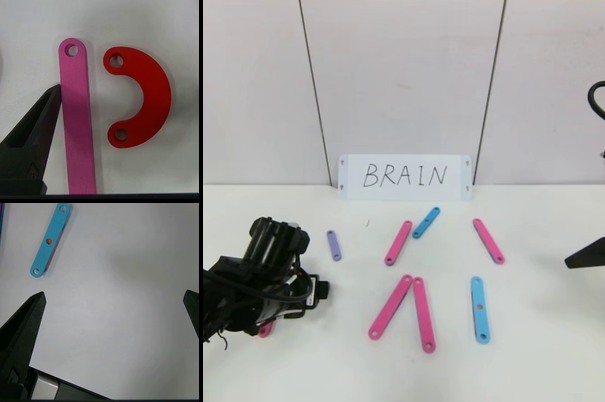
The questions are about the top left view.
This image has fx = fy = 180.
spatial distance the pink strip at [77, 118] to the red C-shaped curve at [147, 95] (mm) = 51
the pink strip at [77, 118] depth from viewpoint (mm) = 128
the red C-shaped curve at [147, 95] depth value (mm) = 118
